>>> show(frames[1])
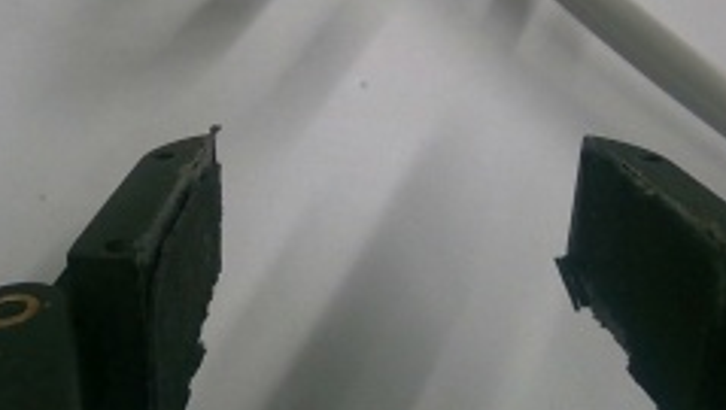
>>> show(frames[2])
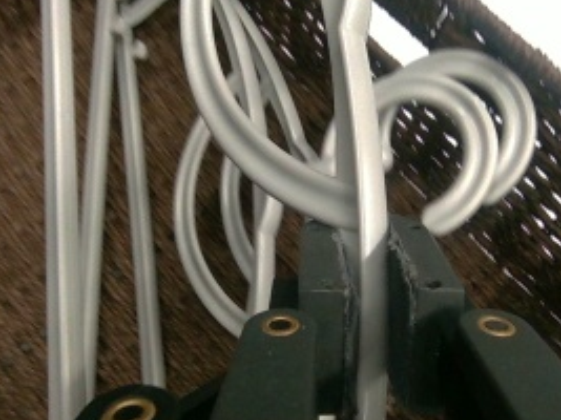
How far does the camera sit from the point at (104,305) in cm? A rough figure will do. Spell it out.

twenty-four centimetres

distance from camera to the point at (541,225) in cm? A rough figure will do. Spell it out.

twenty centimetres

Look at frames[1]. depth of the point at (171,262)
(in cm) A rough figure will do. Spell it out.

eight centimetres

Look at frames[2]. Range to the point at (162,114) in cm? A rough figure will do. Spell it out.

twenty-seven centimetres

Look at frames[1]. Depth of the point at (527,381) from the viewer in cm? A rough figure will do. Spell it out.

fourteen centimetres

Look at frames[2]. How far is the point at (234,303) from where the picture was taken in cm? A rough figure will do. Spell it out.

twenty-three centimetres

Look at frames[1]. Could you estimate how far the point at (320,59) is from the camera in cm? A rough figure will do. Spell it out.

sixteen centimetres

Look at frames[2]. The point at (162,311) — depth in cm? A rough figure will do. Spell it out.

twenty-four centimetres

